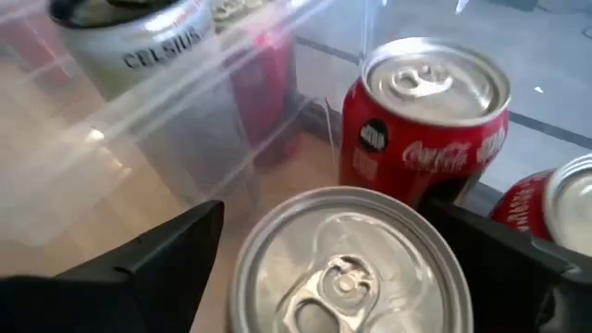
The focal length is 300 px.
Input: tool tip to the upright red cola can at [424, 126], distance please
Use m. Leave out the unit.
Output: 0.049
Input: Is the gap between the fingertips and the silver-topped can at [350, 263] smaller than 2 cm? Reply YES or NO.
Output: NO
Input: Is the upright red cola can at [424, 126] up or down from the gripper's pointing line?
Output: up
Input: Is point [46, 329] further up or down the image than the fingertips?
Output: down
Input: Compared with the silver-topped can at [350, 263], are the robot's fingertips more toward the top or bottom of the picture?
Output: top
